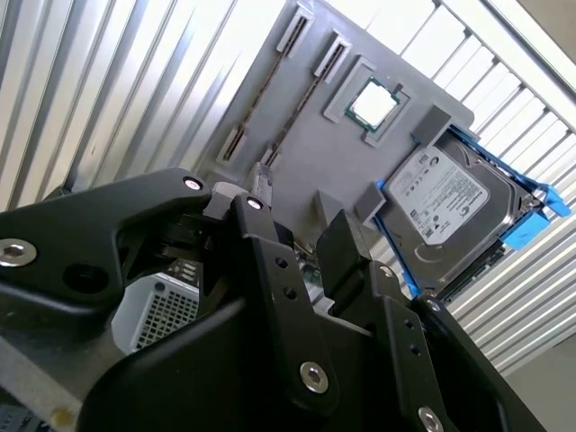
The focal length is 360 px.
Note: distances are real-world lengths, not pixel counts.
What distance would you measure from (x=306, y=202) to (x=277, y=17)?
0.173 meters

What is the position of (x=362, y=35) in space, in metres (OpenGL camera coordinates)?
(0.063, 0.150, -0.296)

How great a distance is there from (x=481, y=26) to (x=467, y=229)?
18.5cm

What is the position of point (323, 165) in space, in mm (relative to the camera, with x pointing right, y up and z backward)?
(36, 50, -354)

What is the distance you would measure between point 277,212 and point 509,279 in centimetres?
32.5

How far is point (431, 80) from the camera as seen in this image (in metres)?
0.319

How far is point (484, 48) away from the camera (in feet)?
1.026

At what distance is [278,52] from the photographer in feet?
0.984

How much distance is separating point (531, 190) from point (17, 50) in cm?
40.8

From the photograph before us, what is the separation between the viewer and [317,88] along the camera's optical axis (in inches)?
12.37

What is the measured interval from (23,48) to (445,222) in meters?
0.373

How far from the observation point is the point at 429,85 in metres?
0.320

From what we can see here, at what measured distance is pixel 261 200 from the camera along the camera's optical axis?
0.118m

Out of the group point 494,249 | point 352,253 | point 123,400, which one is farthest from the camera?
point 494,249

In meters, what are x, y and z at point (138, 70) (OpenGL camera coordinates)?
(-0.130, 0.126, -0.308)

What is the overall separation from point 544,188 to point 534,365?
49.5 cm

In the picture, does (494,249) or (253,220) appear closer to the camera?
(253,220)

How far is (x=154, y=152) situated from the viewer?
347 millimetres

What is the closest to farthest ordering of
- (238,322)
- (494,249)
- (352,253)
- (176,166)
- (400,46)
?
(238,322)
(352,253)
(494,249)
(400,46)
(176,166)

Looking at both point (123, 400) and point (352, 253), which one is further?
point (352, 253)

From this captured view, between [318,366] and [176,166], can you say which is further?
[176,166]

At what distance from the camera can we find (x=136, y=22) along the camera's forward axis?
289 mm

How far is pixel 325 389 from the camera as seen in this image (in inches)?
2.44
